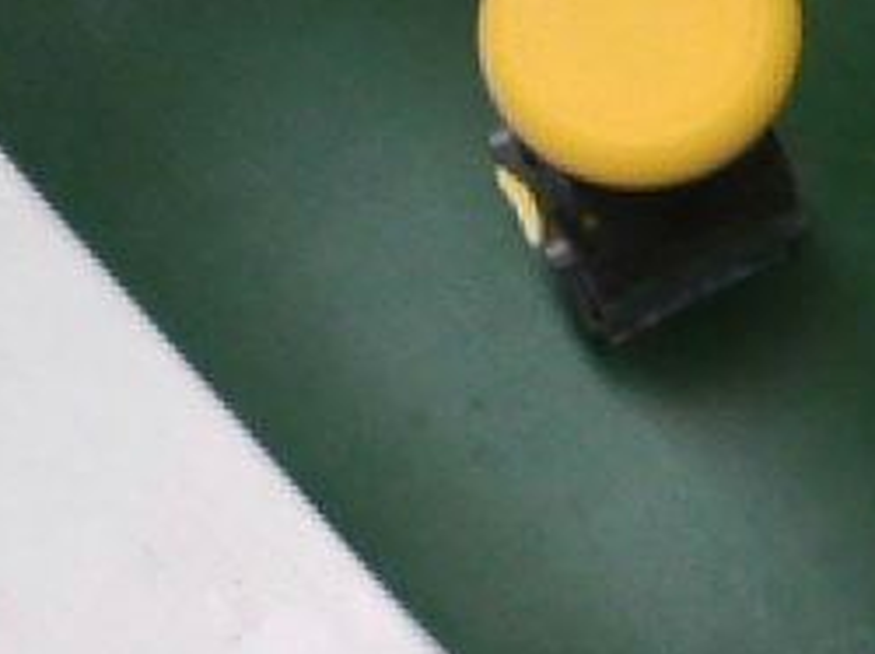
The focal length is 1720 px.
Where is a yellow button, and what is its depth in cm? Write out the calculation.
Location: (638, 8)
Opposite edges: (481, 31), (799, 31)
Size in pixels = 799 - 481 = 318 px
Actual size: about 3.9 cm
Distance from the camera = focal length * actual size / size in pixels = 1720 * 3.9 / 318 = 21.1 cm
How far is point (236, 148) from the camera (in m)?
0.279
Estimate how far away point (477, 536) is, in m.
0.264
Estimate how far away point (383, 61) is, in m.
0.283
